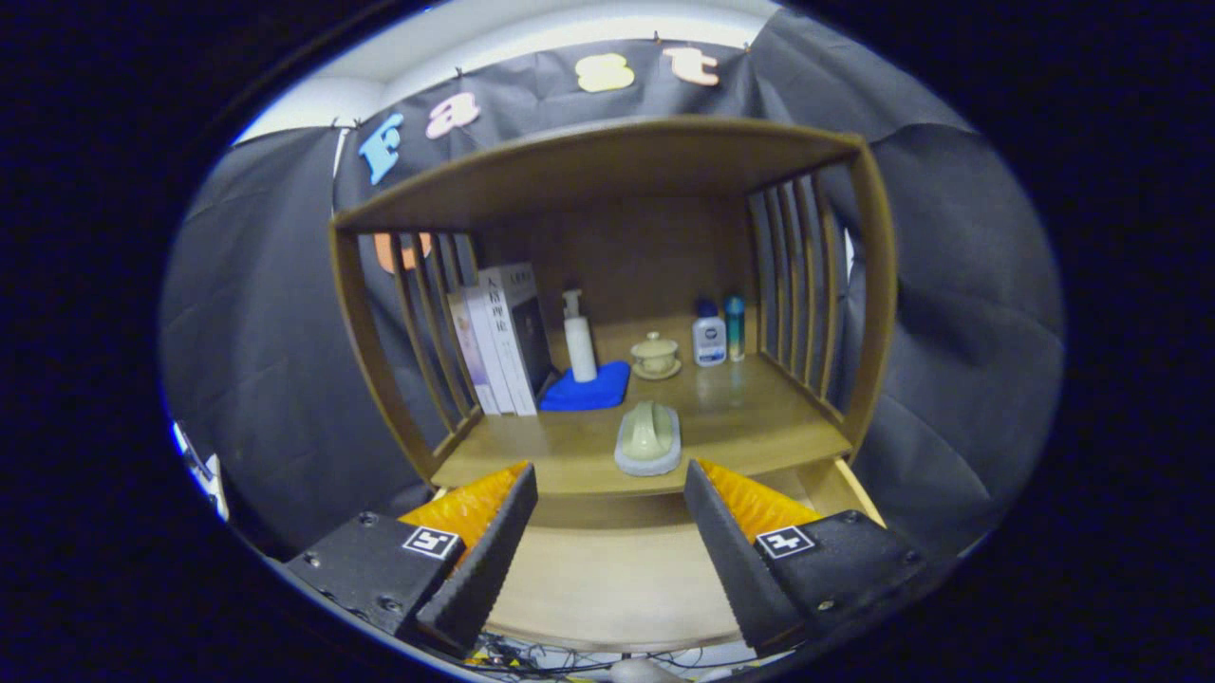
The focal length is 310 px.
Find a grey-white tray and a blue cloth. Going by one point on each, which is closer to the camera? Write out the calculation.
Grey-white tray: pixel (647, 438), depth ≈ 31.4 cm
Blue cloth: pixel (590, 389), depth ≈ 51.1 cm
Comparison: 31.4 < 51.1
Closer: grey-white tray
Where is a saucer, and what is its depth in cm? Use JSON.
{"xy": [645, 375], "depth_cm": 54.8}
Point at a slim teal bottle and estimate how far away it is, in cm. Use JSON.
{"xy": [735, 327], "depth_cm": 54.8}
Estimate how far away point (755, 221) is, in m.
0.472
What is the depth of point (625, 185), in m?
0.371
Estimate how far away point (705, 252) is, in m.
0.527
